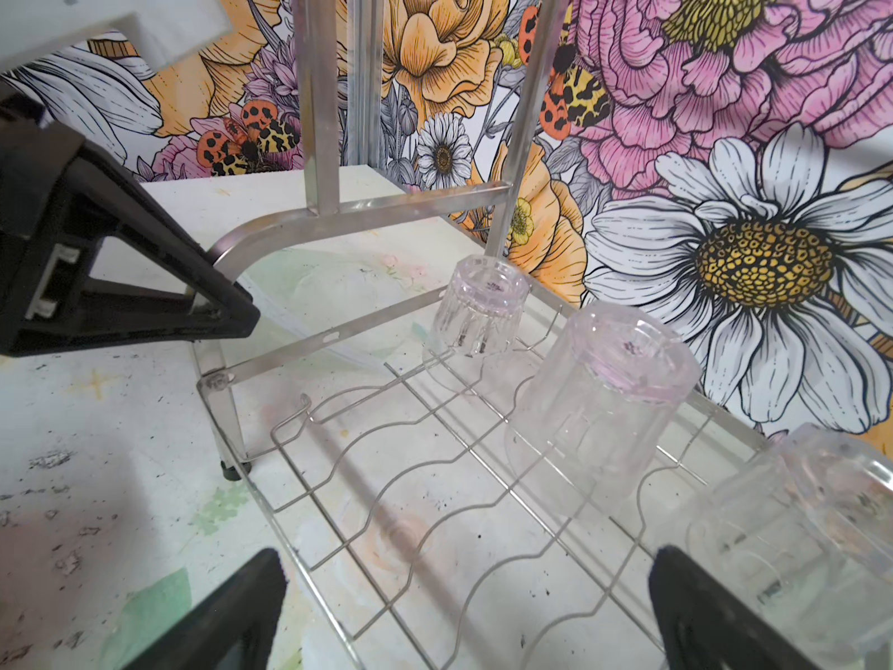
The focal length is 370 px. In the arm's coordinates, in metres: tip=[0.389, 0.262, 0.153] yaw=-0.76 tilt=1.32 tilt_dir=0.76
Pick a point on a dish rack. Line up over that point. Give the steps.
Dish rack: pixel (446, 575)
Spot straight below the gripper: below the image
Offset right in the image: about 0.018 m
Offset up in the image: about 0.052 m
Image right, in the arm's axes = (cos(yaw), sin(yaw)) = (cos(-0.76), sin(-0.76)) = (0.725, -0.689)
Image up, in the arm's axes = (-sin(yaw), cos(yaw)) = (0.689, 0.725)
Move = offset right * image right + offset up * image up = 0.018 * (0.725, -0.689) + 0.052 * (0.689, 0.725) = (0.049, 0.025) m
Target = tip + move = (0.389, 0.262) + (0.049, 0.025) = (0.438, 0.287) m
Distance to move = sqrt(0.049^2 + 0.025^2) = 0.055 m
Lined up before moving (within 0.02 m)? 0.055 >= 0.02, so no
